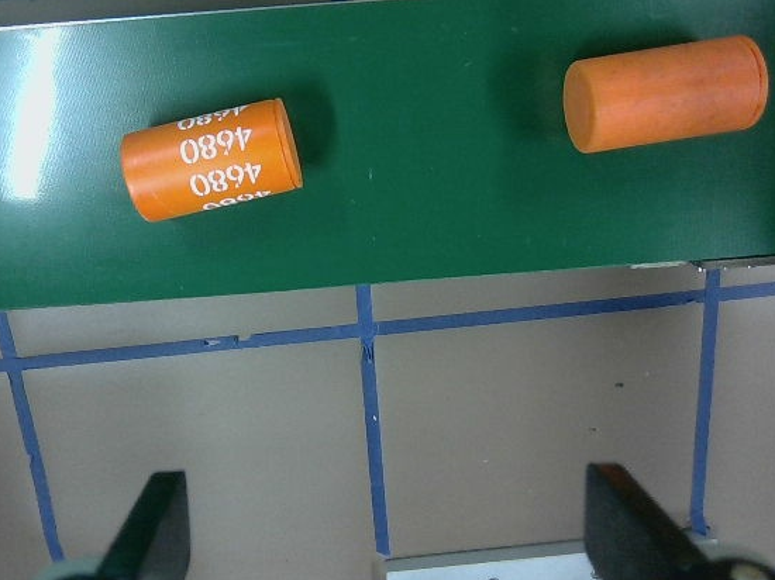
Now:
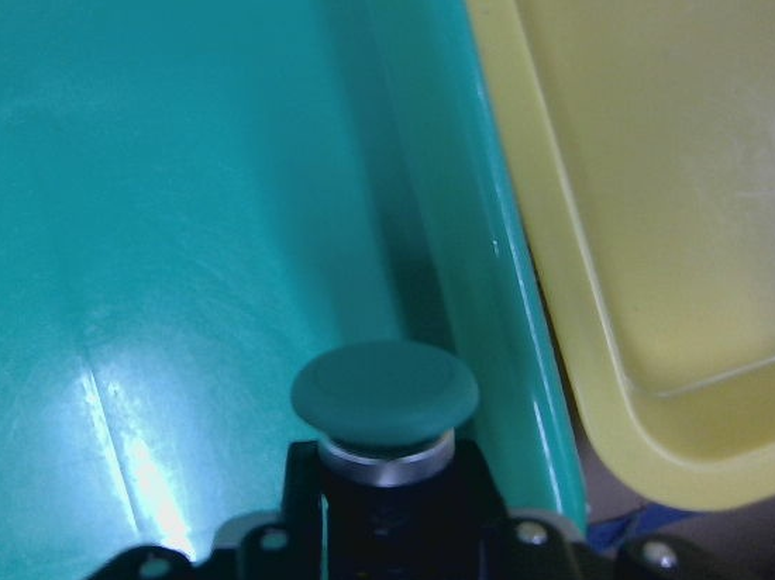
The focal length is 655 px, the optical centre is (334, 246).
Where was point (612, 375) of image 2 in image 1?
out of view
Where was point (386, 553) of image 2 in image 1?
out of view
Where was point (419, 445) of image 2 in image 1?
out of view
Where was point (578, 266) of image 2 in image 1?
out of view
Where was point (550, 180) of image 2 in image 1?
out of view
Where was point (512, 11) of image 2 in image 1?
out of view
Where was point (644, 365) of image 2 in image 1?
out of view
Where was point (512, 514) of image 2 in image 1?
on the gripper
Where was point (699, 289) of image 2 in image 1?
out of view
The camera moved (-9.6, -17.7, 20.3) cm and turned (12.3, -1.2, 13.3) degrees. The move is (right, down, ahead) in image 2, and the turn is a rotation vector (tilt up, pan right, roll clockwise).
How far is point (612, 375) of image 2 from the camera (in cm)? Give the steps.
Same point in image 1: out of view, so can't triangulate
Depth by eye ~ 17.4 cm
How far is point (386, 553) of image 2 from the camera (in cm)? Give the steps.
Same point in image 1: out of view, so can't triangulate
Depth by eye ~ 12.5 cm
